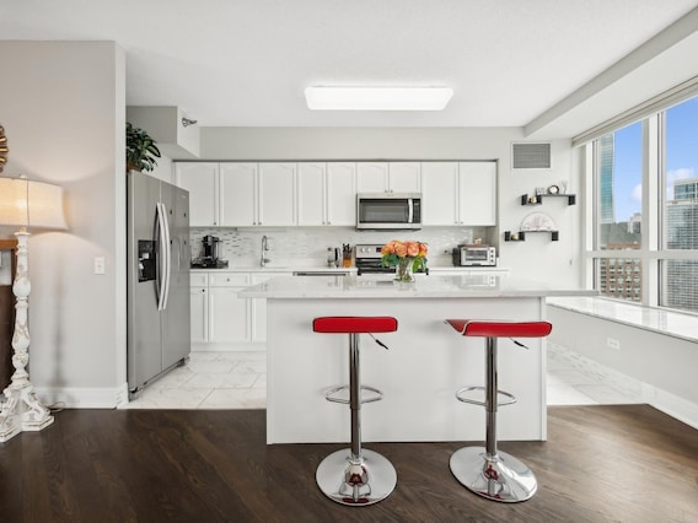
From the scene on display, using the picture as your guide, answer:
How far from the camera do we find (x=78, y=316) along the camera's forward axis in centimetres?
271

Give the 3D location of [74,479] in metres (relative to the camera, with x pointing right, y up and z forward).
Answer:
(-1.43, -1.14, 1.88)

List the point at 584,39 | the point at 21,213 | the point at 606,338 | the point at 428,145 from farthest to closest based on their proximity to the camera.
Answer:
the point at 428,145 > the point at 606,338 > the point at 584,39 > the point at 21,213

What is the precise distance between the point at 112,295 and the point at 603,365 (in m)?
4.21

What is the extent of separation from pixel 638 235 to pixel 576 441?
2.50m

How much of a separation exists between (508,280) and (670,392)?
1.50 meters

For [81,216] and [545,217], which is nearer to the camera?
[81,216]

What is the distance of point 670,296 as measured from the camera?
340cm

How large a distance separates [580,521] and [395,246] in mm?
1654

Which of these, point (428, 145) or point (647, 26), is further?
point (428, 145)

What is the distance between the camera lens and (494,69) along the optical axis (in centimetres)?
316

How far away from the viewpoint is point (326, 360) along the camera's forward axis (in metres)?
2.23

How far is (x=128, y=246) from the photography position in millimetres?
2878

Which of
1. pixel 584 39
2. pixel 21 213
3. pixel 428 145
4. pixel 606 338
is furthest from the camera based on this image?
pixel 428 145

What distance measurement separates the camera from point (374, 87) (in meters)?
3.20

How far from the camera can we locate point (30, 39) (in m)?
2.70

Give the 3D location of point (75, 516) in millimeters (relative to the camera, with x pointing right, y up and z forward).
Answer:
(-1228, -1144, 1616)

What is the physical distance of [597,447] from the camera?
2.20m

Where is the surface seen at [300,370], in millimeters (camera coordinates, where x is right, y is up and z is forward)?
(-298, -666, 2220)

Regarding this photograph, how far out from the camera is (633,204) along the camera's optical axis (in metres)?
3.75

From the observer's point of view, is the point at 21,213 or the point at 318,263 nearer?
the point at 21,213

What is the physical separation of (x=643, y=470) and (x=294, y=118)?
13.9 feet

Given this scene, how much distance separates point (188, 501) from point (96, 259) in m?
1.91
